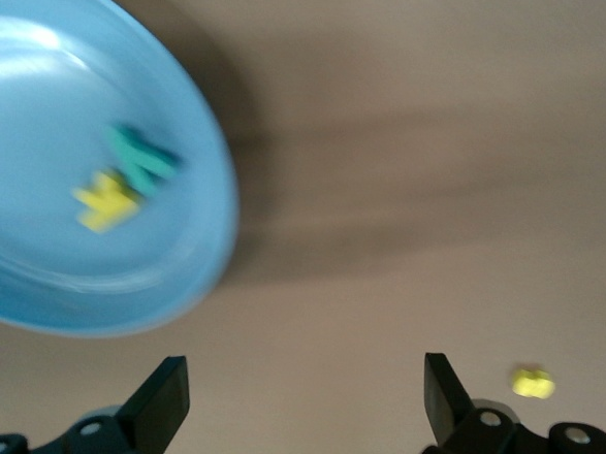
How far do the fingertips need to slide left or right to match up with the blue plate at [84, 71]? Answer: The horizontal offset in the image from the tool tip to the blue plate at [84, 71] is 11cm left.
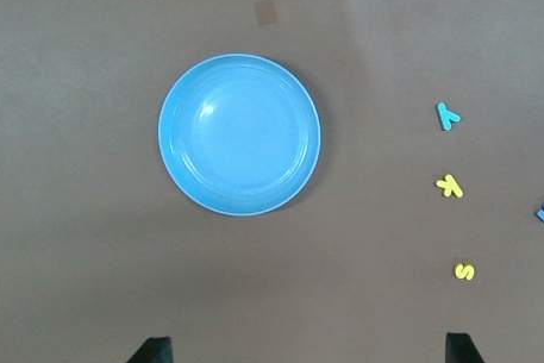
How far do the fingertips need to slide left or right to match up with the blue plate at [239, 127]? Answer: The horizontal offset in the image from the tool tip to the blue plate at [239, 127] is 12cm left.
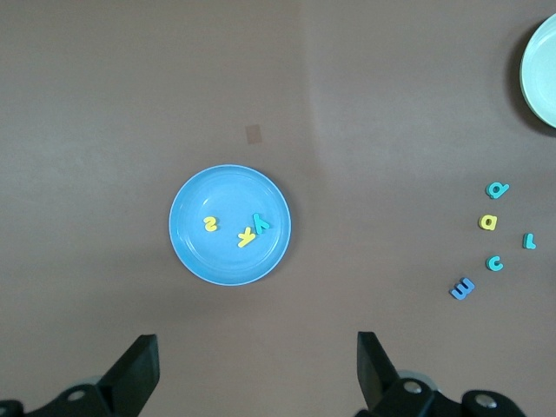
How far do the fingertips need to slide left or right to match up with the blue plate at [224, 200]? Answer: The horizontal offset in the image from the tool tip to the blue plate at [224, 200] is 8cm left.
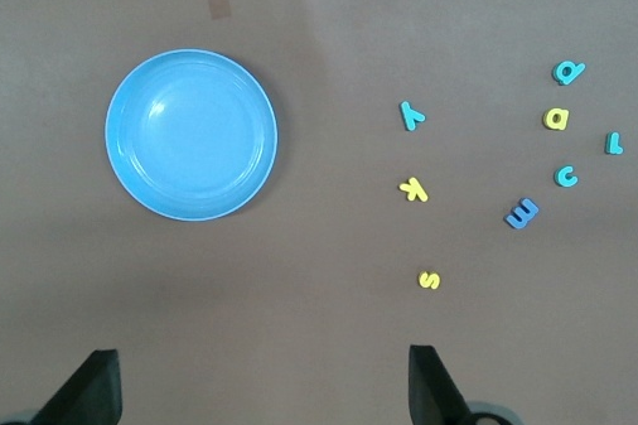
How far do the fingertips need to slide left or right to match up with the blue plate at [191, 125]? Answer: The horizontal offset in the image from the tool tip to the blue plate at [191, 125] is 12cm left.
